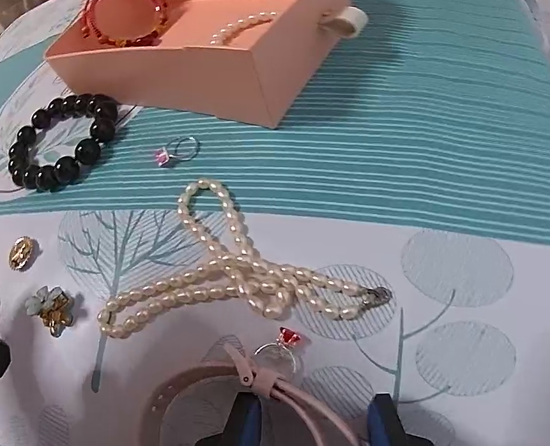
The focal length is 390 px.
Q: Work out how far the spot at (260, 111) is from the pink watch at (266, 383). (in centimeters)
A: 14.0 centimeters or so.
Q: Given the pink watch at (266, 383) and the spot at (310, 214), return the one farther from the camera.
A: That's the spot at (310, 214).
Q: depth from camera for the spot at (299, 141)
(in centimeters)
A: Estimated at 20.8 centimeters.
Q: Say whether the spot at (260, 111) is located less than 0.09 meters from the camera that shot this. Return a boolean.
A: False
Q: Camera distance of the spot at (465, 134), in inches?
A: Close to 7.5 inches.
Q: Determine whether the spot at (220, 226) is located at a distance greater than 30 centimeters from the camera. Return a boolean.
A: False
